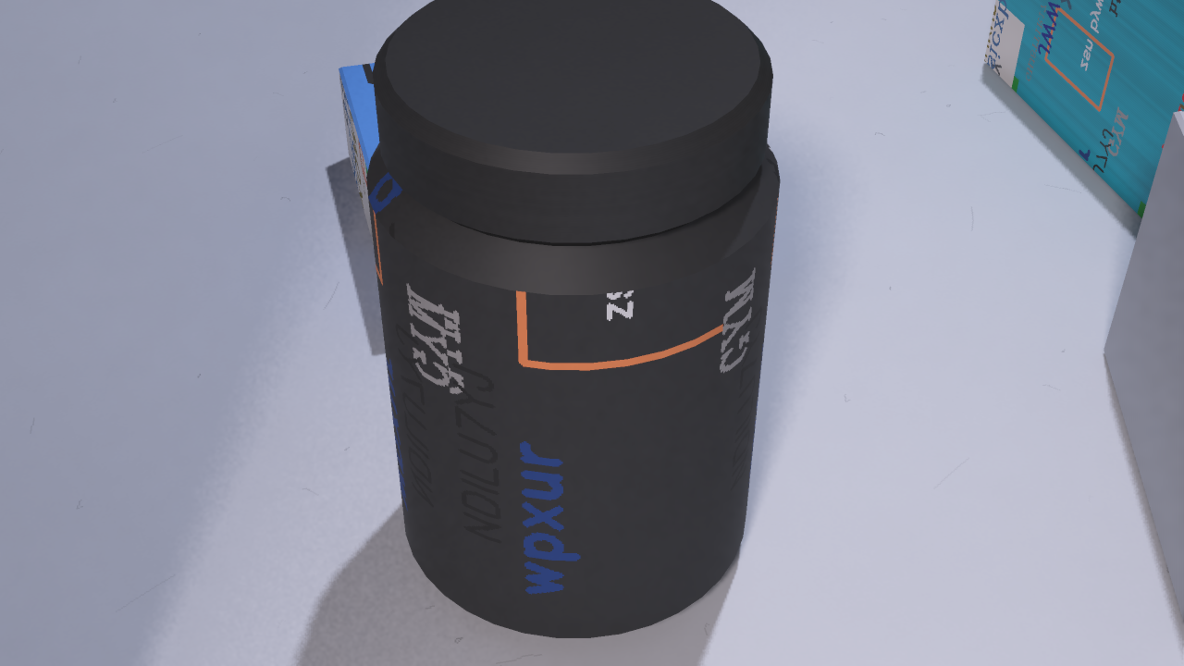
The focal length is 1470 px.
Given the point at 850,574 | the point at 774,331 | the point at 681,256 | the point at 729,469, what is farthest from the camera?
the point at 774,331

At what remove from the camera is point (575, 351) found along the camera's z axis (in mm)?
208

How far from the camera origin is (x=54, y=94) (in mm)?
398

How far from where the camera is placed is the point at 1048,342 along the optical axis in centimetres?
31.8

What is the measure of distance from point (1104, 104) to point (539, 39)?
7.75 inches

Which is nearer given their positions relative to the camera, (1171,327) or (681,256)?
(681,256)

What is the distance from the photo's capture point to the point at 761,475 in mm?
286

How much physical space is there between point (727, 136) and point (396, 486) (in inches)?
4.58

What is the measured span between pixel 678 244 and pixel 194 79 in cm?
24.1

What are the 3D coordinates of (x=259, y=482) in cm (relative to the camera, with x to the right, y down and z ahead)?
(-6.4, 2.9, 28.4)

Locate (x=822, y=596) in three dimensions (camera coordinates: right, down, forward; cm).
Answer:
(4.1, 4.7, 26.3)

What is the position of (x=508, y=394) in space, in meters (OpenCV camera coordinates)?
(-0.012, 0.009, 0.215)

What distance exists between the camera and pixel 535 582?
0.240m

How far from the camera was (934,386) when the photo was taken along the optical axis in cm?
30.7

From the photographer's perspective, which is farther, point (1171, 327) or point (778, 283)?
point (778, 283)

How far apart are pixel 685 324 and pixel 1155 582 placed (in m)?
0.114

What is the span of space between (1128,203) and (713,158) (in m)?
0.196

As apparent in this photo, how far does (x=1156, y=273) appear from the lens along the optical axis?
0.927ft

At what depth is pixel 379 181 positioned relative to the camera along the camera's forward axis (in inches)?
8.63

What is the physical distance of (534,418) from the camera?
0.217 meters

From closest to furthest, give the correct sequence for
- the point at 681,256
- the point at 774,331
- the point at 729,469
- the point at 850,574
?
the point at 681,256
the point at 729,469
the point at 850,574
the point at 774,331

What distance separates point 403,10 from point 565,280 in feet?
0.843

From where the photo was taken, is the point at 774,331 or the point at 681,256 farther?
the point at 774,331
